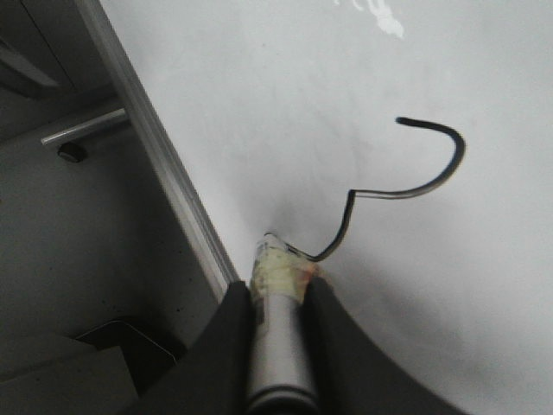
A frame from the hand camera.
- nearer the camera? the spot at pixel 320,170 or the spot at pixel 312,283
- the spot at pixel 312,283
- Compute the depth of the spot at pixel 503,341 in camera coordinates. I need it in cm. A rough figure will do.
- 15 cm
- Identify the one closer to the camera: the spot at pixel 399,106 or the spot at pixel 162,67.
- the spot at pixel 399,106
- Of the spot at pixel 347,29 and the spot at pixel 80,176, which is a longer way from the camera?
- the spot at pixel 80,176
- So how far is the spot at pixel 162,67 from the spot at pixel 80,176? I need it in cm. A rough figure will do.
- 109 cm
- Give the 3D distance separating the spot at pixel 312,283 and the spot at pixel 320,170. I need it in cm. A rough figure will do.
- 8 cm
